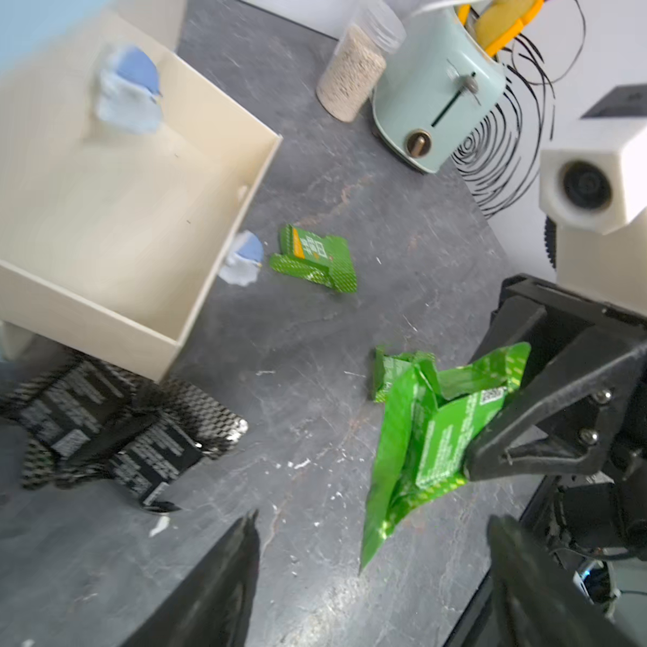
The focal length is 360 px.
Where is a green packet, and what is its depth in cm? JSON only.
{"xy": [313, 257], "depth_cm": 35.3}
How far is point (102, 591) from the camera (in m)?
0.191
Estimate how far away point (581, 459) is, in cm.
16.1
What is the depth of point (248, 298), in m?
0.314
